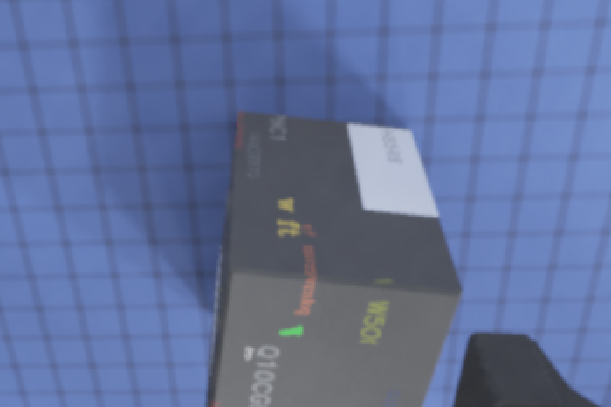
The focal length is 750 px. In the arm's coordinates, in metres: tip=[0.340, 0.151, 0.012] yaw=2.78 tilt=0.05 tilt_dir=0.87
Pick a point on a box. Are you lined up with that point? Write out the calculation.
Box: at (322, 318)
Spot straight below the gripper: (196, 124)
Offset right in the image ≈ 0.029 m
Offset up in the image ≈ -0.006 m
Image right, in the arm's axes = (cos(yaw), sin(yaw)) = (cos(2.78), sin(2.78)) = (-0.935, 0.354)
Image up, in the arm's axes = (-sin(yaw), cos(yaw)) = (-0.354, -0.935)
Move = offset right × image right + offset up × image up = 0.029 × (-0.935, 0.354) + (-0.006) × (-0.354, -0.935) = (-0.025, 0.016) m
New position = tip + move = (0.340, 0.151) + (-0.025, 0.016) = (0.315, 0.167) m
Distance to move = √((-0.025)² + 0.016²) = 0.030 m
Lined up (within 0.02 m)? 0.030 ≥ 0.02, so no
